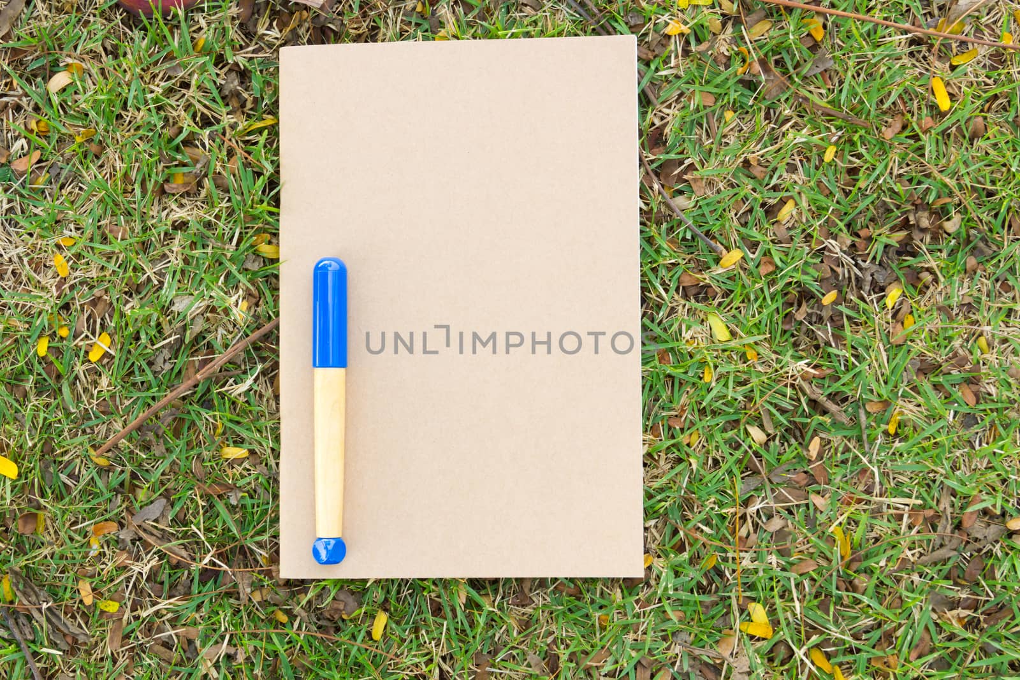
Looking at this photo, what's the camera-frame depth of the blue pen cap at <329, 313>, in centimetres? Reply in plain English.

Relative to the camera, the blue pen cap at <329, 313> sits at a depth of 29.9cm.

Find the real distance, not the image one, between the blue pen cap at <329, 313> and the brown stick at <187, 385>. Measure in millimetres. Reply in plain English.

A string stretched from the blue pen cap at <329, 313> to the brown stick at <187, 385> would measure 69mm.

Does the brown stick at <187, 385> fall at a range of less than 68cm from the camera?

yes

